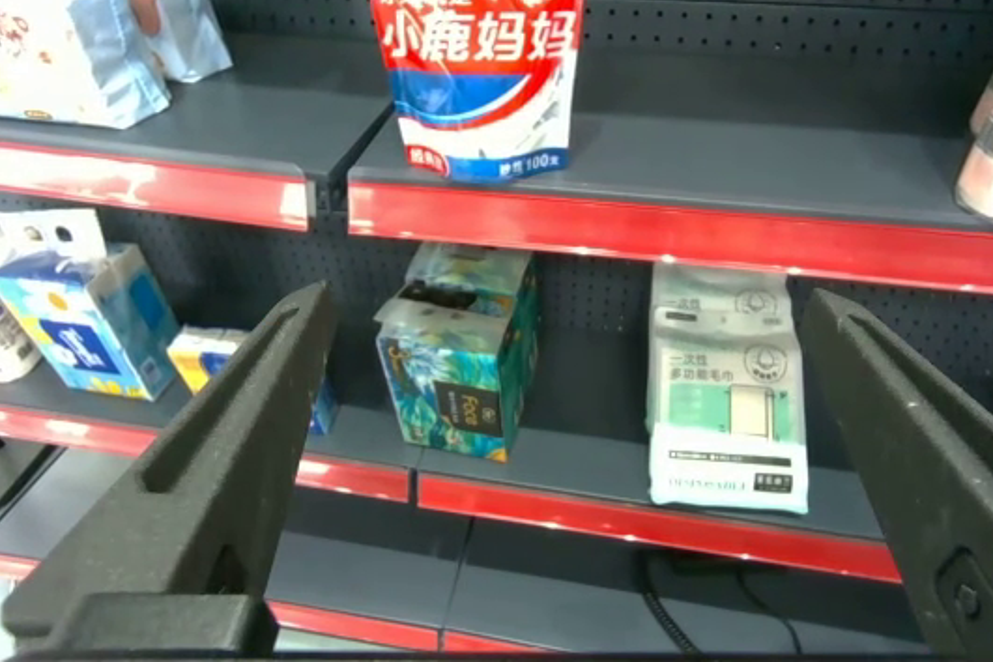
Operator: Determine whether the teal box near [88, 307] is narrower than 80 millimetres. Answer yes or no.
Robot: No.
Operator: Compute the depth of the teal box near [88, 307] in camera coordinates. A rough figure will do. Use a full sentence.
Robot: Seen from the camera, the teal box near [88, 307] lies at a depth of 0.69 metres.
